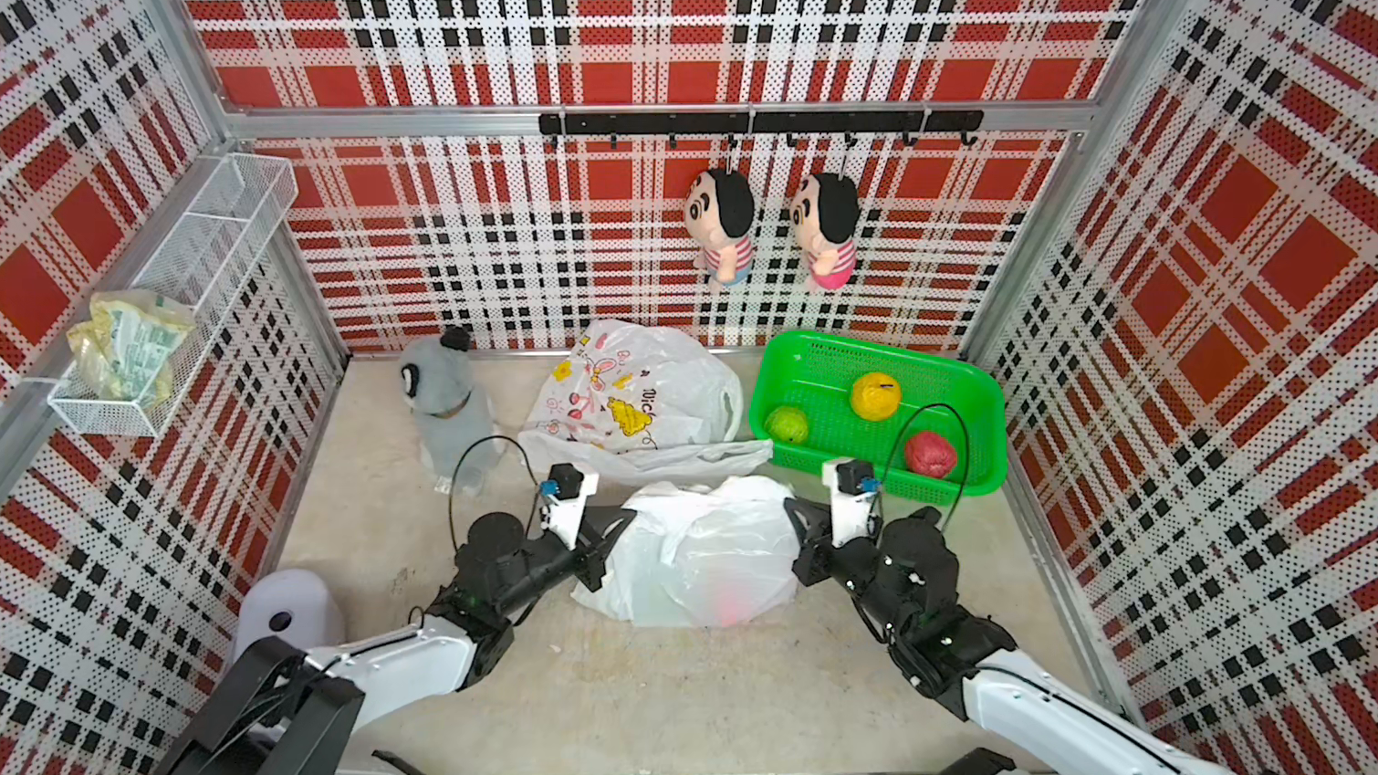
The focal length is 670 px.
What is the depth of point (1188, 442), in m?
0.80
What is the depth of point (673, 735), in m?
0.82
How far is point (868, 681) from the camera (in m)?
0.86
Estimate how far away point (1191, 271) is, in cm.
79.7
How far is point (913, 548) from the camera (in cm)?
61.9
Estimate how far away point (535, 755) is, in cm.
81.3
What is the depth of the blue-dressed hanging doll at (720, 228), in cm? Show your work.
Endpoints: (720, 170), (720, 285)
Real size ≈ 16.0 cm
Size in the image = 285 - 170 = 115 px
Distance from the camera = focal length × real size / size in the image = 670 × 16.0 / 115 = 93.2 cm
